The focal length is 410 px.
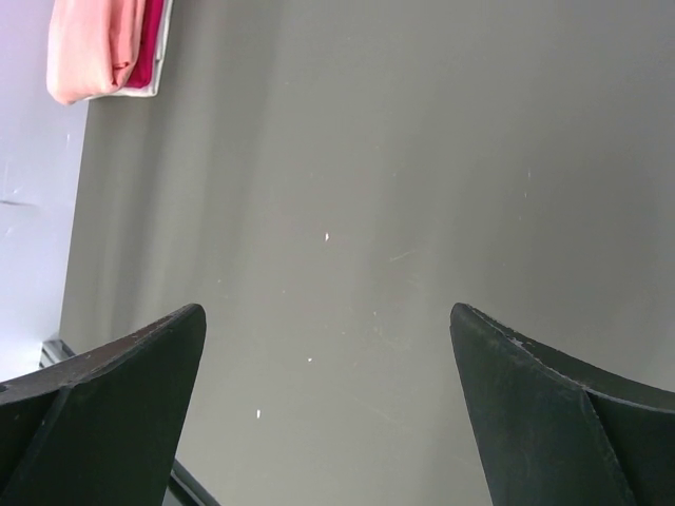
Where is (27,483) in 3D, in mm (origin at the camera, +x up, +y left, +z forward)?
(-36, 49, 65)

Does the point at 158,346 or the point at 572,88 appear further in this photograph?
the point at 572,88

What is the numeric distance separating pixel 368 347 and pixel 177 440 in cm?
20.8

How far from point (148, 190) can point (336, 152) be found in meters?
0.326

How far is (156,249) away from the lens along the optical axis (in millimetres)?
530

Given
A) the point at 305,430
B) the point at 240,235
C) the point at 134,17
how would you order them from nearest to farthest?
the point at 305,430, the point at 240,235, the point at 134,17

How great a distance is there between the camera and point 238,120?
43.3 cm

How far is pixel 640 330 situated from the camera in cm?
21.3

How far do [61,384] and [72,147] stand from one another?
824 millimetres

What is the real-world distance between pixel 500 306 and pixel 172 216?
15.88 inches

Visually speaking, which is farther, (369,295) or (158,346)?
(369,295)

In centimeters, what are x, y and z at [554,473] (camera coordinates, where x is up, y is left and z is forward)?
(-4.3, -4.3, 8.1)

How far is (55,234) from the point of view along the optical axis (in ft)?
2.507

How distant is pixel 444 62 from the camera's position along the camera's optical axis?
0.945ft

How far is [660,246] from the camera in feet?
0.685

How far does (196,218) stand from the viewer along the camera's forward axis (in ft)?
1.558

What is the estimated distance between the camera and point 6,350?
76.0 centimetres

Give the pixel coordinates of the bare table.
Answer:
(328, 328)
